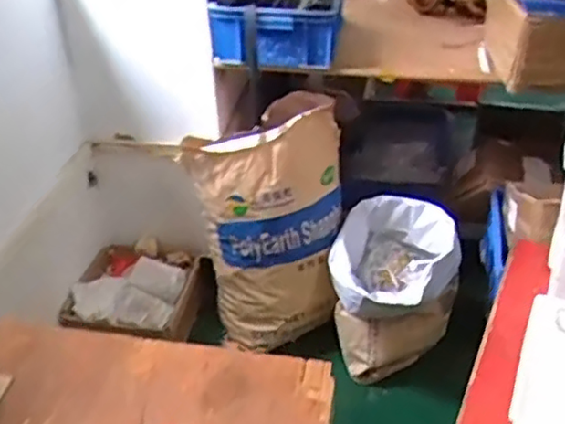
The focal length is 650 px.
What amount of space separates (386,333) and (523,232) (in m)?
0.415

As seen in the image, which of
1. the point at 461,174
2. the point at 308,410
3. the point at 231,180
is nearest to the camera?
the point at 308,410

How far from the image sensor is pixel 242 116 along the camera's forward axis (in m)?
1.601

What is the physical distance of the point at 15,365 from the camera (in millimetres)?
971

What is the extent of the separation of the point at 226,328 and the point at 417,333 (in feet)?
1.759

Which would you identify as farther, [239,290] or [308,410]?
[239,290]

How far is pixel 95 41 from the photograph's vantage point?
1599mm

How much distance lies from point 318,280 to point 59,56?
84.8 centimetres

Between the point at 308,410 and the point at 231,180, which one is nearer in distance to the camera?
the point at 308,410

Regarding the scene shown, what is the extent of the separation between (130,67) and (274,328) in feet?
2.532

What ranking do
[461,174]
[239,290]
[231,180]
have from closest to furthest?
[231,180] → [239,290] → [461,174]

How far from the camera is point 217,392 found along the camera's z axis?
92.3 cm

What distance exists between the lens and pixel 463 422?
33.42 inches

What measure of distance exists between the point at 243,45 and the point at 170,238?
68.9cm

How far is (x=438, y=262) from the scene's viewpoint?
1.644m

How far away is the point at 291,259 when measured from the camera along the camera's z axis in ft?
5.419

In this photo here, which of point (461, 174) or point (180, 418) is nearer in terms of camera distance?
point (180, 418)

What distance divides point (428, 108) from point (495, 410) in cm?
158.4

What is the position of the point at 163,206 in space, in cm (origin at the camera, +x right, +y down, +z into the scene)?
(-34.6, -1.5, 189.0)

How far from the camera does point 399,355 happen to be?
169.7cm

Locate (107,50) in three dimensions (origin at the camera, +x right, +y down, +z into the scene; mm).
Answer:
(-434, -399, 1610)

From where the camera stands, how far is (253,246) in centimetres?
158.2

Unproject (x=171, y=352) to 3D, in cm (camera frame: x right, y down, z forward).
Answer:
(-17.2, 21.7, 100.1)
